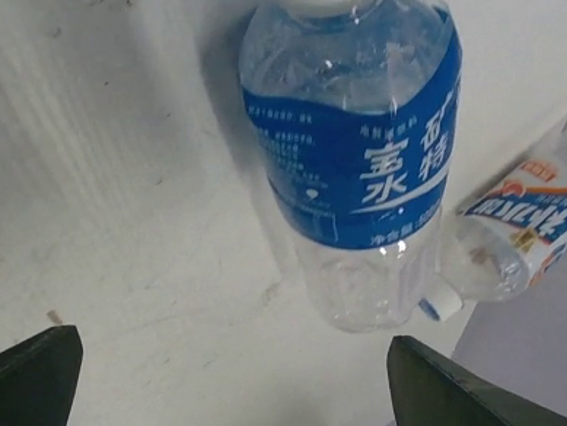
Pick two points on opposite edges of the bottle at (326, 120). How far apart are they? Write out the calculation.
Real size ≈ 6.2 cm
Edges: (248, 113), (454, 132)
Apparent size = sqrt((454 - 248)^2 + (132 - 113)^2) = 207 px
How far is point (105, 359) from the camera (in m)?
0.265
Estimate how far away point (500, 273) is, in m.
0.380
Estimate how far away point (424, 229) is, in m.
0.206
